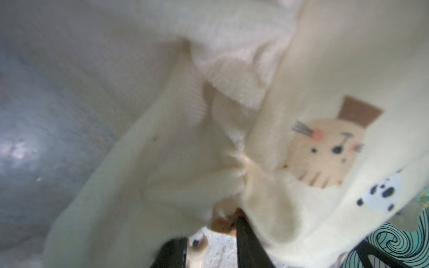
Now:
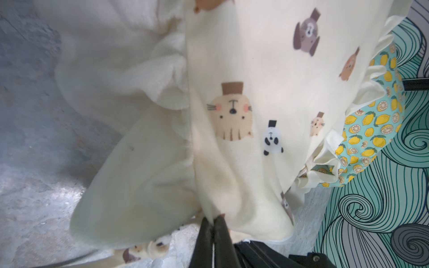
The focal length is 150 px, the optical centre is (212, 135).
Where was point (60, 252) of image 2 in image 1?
out of view
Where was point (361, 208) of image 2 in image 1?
[395, 240]
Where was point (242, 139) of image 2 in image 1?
moved
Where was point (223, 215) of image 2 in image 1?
moved
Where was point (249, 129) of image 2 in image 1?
moved
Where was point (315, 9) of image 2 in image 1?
out of view
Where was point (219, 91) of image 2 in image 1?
moved
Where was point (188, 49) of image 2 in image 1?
moved
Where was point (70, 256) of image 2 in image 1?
out of view
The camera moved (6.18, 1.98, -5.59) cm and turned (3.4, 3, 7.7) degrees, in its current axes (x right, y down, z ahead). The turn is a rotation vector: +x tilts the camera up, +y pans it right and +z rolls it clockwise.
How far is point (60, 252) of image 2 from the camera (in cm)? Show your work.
Match in image 1: out of view, so can't triangulate
Depth ~ 13.0 cm
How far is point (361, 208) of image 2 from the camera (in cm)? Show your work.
Match in image 1: (395, 240)
Lens distortion: small, but non-square pixels can throw off triangulation
Depth ~ 58.7 cm
